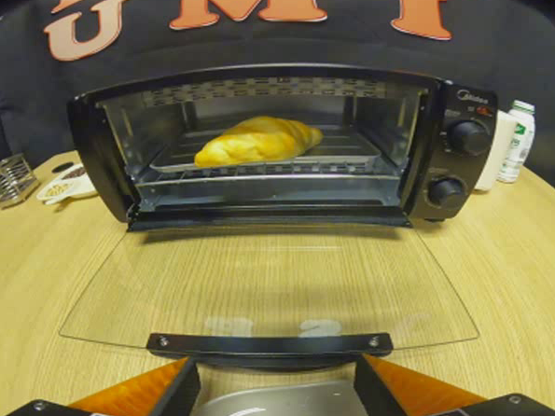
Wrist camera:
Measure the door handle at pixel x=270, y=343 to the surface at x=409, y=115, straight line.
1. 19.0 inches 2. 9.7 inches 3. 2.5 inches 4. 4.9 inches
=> 2
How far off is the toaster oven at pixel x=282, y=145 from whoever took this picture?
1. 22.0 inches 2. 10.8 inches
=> 2
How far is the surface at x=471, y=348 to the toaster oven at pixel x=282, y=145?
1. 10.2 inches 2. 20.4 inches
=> 1
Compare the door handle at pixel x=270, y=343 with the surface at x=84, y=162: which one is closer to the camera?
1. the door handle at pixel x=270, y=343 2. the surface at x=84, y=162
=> 1
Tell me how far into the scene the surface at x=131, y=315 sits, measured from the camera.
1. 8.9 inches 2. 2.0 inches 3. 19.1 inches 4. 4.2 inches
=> 1
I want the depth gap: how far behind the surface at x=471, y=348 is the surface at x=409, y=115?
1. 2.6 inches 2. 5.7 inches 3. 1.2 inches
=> 1
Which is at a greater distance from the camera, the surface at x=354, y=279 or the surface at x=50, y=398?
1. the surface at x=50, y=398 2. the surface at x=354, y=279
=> 2
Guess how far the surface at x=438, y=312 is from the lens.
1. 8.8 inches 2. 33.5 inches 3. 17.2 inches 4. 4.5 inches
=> 1
